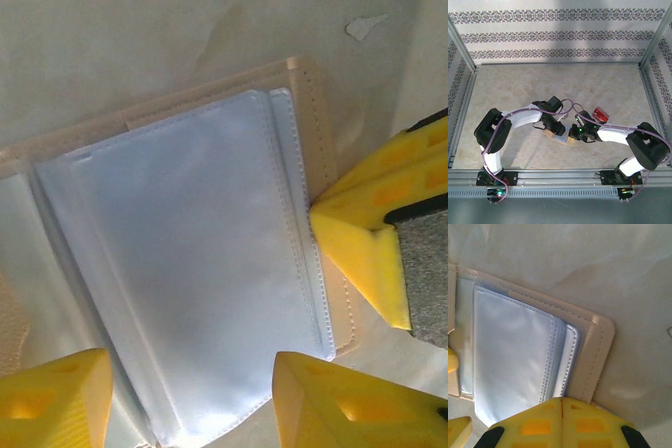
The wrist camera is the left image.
> lateral offset of the card holder seen at (177, 219) from the gripper fingers? Give it in m.
left 0.004 m
> How far is the card holder seen at (177, 219) beyond where the jaws currently end, along the gripper axis? Give it in m.
0.024 m
